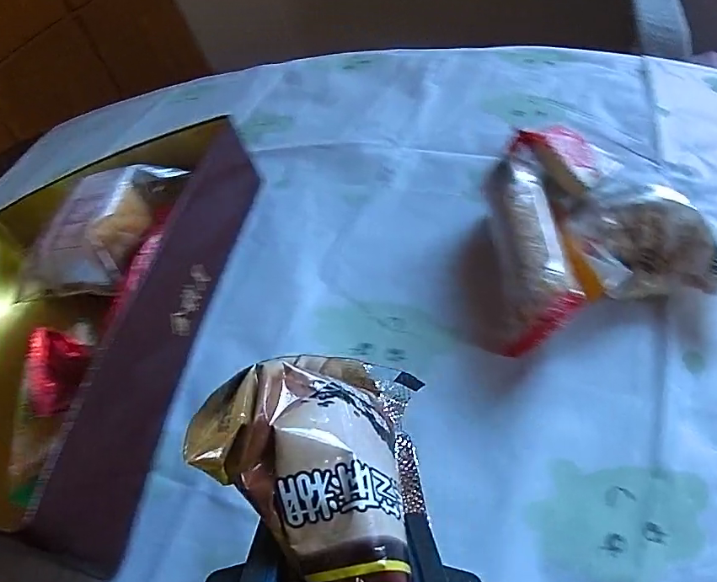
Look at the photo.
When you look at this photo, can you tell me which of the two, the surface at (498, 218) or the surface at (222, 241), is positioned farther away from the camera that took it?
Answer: surface at (222, 241)
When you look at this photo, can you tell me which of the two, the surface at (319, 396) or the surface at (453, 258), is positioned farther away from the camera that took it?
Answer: surface at (453, 258)
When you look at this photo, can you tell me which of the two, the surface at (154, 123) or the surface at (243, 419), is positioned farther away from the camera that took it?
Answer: surface at (154, 123)
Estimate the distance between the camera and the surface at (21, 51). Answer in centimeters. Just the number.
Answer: 109.6
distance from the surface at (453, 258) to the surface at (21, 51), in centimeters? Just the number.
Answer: 144.3
